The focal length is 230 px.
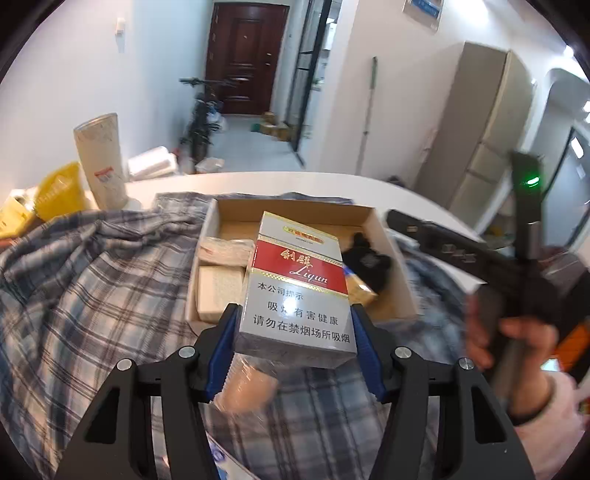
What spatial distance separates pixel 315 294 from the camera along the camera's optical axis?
0.110m

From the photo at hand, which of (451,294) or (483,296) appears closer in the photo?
(483,296)

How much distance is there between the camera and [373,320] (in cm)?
24.5

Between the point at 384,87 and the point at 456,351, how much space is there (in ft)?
5.131

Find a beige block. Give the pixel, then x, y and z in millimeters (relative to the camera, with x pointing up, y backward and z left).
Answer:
[218,288], at (-34, -190, 68)

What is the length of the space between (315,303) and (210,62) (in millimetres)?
4132

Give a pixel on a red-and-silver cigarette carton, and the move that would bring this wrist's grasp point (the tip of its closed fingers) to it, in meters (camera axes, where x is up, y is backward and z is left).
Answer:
(298, 295), offset (0.013, 0.024, -0.002)

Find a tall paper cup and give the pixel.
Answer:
(101, 159)

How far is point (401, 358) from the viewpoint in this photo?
0.067m

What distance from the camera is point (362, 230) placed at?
34.6 cm

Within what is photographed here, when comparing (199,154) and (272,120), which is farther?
(272,120)

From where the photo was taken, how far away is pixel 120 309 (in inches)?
7.79

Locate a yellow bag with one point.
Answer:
(59, 188)

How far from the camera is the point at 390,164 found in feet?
5.241

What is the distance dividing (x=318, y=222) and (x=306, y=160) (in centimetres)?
157.5

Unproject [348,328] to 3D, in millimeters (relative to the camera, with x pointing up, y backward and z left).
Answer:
(-38, -102, -26)

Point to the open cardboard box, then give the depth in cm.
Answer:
(295,211), 32.3 cm

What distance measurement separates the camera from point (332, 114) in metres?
1.259

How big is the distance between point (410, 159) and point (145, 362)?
6.549 ft

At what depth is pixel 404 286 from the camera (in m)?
0.244

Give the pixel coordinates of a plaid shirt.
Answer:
(92, 277)

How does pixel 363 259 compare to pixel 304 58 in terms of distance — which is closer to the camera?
pixel 363 259

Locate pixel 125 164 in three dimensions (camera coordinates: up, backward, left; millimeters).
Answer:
(493, -980, 983)
